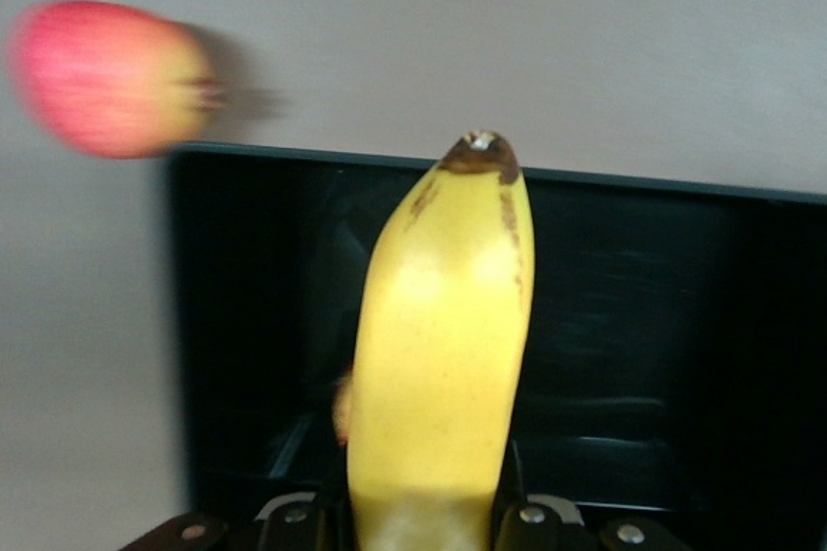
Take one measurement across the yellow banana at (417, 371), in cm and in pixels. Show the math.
True size ~ 3.4 cm
Edges: (355, 361), (516, 389)
Size in the image = sqrt((516 - 355)**2 + (389 - 361)**2) = 163 px
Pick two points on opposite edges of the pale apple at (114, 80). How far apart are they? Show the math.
True size ~ 6.9 cm
Edges: (99, 156), (129, 8)
Size in the image = sqrt((129 - 99)**2 + (156 - 8)**2) = 151 px
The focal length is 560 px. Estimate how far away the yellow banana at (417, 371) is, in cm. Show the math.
Depth = focal length * true size / size in the image = 560 * 3.4 / 163 = 11.7 cm
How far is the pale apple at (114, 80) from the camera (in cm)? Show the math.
Depth = focal length * true size / size in the image = 560 * 6.9 / 151 = 25.6 cm
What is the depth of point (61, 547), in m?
0.401
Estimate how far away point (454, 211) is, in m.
0.106
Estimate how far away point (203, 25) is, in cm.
30.0
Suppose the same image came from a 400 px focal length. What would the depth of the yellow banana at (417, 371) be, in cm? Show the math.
Depth = focal length * true size / size in the image = 400 * 3.4 / 163 = 8.3 cm
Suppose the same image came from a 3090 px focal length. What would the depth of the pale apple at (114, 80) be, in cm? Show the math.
Depth = focal length * true size / size in the image = 3090 * 6.9 / 151 = 141.2 cm
